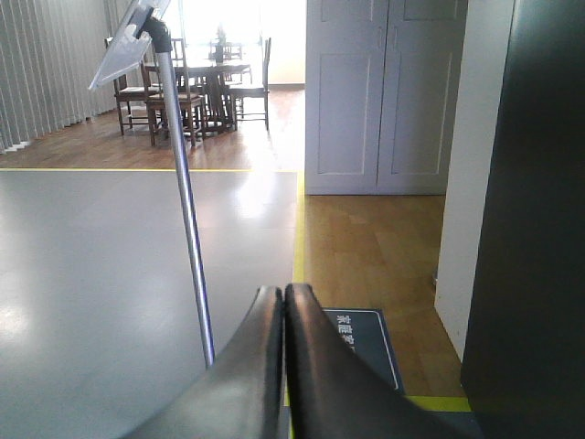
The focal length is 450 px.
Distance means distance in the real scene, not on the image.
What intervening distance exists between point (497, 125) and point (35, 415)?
58.25 inches

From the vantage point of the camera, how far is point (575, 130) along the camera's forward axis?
30.92 inches

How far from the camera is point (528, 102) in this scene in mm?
949

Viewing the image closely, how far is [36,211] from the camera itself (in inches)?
112.05

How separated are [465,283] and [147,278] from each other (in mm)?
1291

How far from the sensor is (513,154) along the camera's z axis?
1.02 meters

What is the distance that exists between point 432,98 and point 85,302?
2143mm

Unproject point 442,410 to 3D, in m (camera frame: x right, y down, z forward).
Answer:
(0.460, 0.591, 1.277)

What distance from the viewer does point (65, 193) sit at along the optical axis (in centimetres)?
316.5

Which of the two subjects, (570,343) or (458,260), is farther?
(458,260)

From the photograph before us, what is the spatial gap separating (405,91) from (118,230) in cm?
182.8

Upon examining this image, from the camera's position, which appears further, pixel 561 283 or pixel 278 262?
pixel 278 262

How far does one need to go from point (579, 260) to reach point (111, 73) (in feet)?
2.71

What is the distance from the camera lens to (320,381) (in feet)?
0.24

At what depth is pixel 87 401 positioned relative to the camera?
132.9 cm

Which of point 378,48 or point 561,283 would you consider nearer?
point 561,283

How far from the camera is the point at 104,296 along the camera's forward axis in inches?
72.90

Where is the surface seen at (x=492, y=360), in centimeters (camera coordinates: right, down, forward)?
(52.9, 39.9, 112.8)

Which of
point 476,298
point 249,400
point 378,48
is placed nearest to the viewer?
point 249,400

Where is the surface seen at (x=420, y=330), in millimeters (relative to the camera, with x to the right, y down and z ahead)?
(498, 462, 1608)

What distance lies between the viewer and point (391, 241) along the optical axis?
7.392 ft

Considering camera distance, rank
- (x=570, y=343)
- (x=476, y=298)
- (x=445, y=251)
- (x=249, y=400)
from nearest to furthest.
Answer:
(x=249, y=400) → (x=570, y=343) → (x=476, y=298) → (x=445, y=251)
